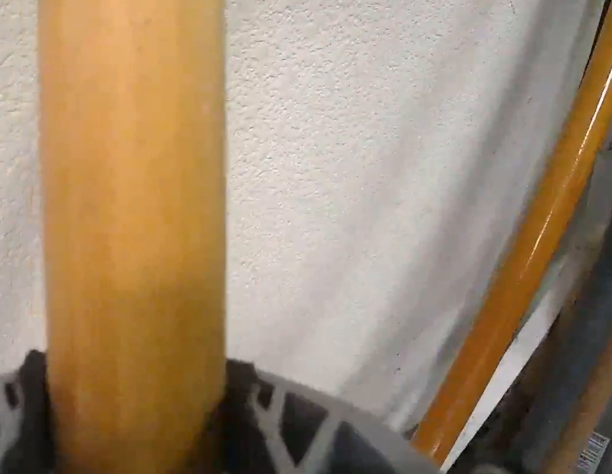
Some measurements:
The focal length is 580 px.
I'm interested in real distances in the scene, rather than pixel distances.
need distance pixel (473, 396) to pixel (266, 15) about 24.0 cm
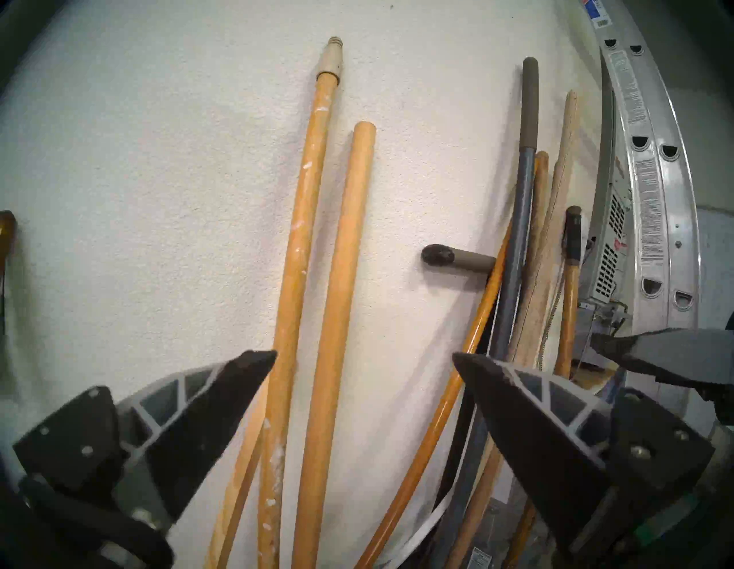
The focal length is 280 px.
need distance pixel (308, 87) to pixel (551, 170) about 63.4 cm
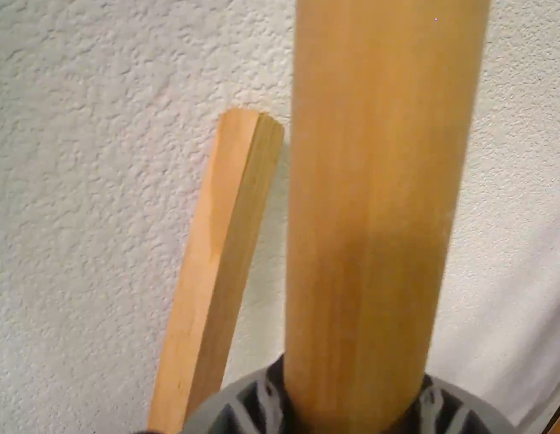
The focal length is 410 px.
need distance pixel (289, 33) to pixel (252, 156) about 5.2 cm
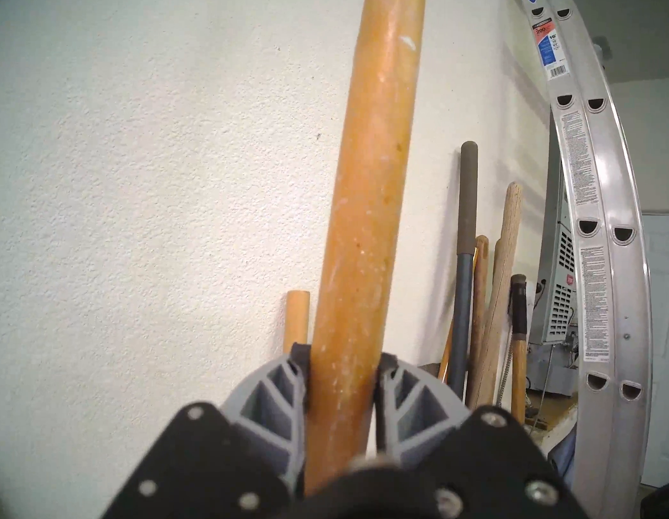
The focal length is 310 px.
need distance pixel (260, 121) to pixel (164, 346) about 28.6 cm
